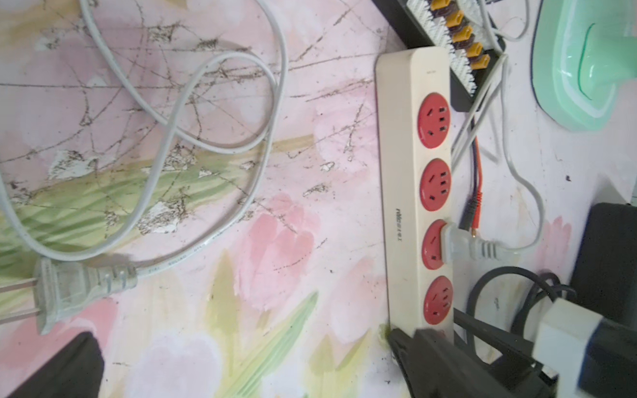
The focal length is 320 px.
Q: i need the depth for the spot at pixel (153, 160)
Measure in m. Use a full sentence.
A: The z-distance from the camera to the spot at pixel (153, 160) is 0.159 metres.
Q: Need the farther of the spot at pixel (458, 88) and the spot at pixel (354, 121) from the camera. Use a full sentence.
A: Ranking the spot at pixel (458, 88) and the spot at pixel (354, 121) by depth, the farther comes out as the spot at pixel (458, 88).
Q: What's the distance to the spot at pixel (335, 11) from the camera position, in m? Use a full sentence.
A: From the lens, the spot at pixel (335, 11) is about 0.215 metres away.
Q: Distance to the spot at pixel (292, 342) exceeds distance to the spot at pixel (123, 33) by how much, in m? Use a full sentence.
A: In this image, the spot at pixel (292, 342) is behind the spot at pixel (123, 33) by roughly 0.107 metres.
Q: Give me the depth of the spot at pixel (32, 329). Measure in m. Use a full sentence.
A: The spot at pixel (32, 329) is at a depth of 0.139 metres.
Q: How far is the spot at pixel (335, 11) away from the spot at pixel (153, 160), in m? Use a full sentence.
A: The straight-line distance between the spot at pixel (335, 11) and the spot at pixel (153, 160) is 0.151 metres.
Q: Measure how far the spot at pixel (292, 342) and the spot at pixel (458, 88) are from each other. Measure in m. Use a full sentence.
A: In the real scene, the spot at pixel (292, 342) and the spot at pixel (458, 88) are separated by 0.230 metres, point to point.
